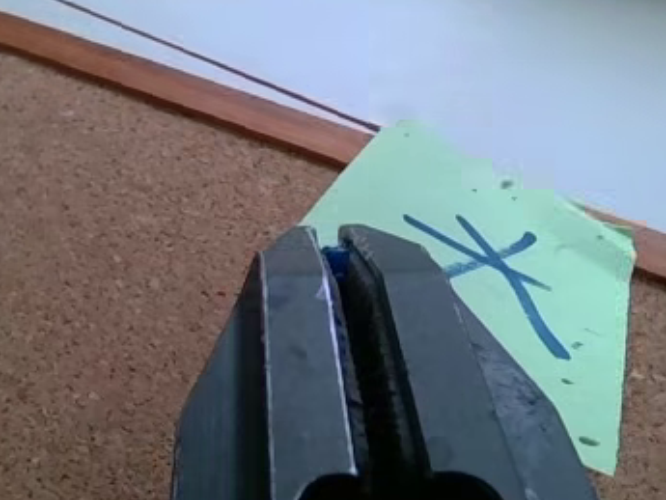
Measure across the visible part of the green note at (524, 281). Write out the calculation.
Real size ≈ 9.4 cm
Edges: (365, 147), (625, 366)
Size in pixels = √((625 − 365)² + (366 − 147)²) = 340 px
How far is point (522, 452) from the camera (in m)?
0.060
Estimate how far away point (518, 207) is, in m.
0.206
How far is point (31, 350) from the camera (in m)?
0.179
